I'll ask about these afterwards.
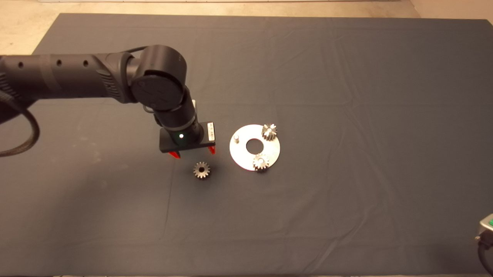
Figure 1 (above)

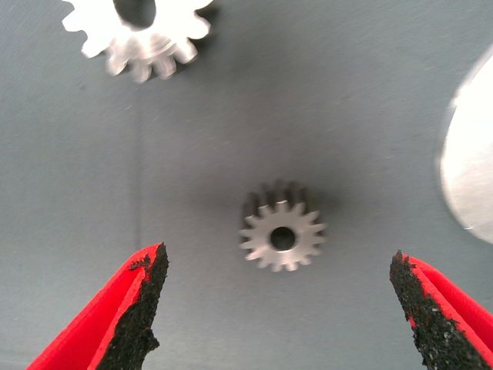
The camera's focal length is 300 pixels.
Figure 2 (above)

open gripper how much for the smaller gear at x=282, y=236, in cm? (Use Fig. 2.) 3.7 centimeters
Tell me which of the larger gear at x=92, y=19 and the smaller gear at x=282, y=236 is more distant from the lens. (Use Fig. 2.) The smaller gear
